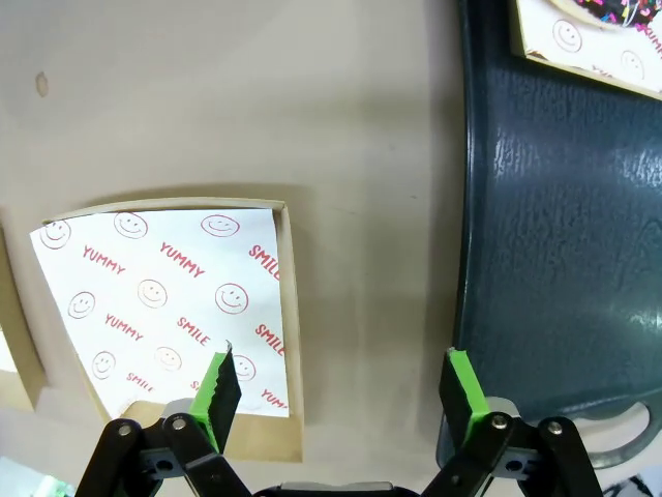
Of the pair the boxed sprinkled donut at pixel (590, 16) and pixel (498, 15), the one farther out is pixel (498, 15).
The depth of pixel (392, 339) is 0.20 meters.
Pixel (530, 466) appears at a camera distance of 0.08 meters.
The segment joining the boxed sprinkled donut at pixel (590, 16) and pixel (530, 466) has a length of 0.17 meters.
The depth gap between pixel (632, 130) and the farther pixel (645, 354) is 0.04 meters.
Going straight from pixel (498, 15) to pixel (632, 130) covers 0.10 meters.
